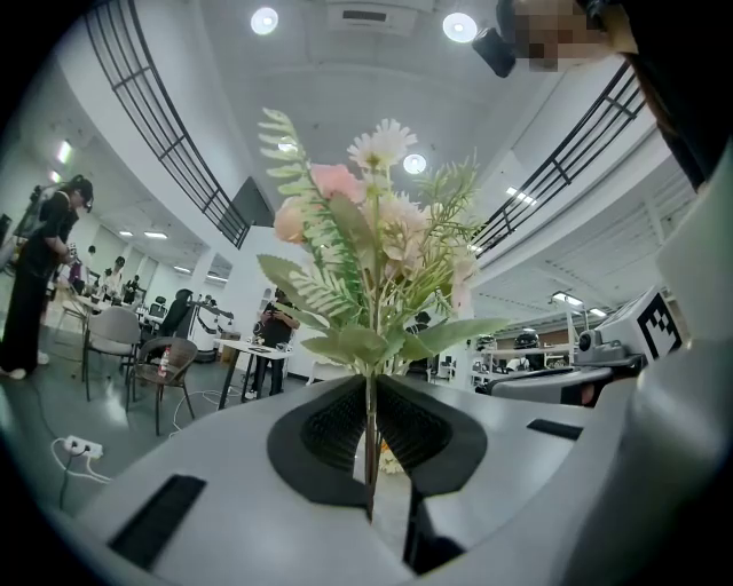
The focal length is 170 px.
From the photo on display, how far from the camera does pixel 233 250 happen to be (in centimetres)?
352.9

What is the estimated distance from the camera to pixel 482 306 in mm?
3915

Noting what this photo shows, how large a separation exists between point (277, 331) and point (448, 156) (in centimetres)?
509.2

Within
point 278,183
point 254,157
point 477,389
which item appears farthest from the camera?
point 278,183

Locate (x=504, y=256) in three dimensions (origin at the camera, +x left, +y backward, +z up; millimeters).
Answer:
(-2255, -2385, 584)

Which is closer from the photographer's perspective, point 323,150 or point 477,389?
point 477,389

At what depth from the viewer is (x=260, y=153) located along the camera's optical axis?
11.222 ft

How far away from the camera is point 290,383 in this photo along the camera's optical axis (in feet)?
9.022

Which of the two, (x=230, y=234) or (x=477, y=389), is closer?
(x=477, y=389)

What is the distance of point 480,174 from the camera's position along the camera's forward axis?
3.526 metres

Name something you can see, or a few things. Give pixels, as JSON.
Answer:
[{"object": "blooms", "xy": [396, 215]}]

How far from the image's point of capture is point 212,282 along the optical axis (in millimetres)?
4582

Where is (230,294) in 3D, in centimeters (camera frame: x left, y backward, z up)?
(327.4, -350.2, -6.0)

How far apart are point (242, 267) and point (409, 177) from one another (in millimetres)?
5034

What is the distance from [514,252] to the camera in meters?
2.146

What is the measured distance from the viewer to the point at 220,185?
2716 mm

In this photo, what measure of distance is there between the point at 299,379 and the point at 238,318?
1.929m

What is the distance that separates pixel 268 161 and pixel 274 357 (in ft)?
17.571
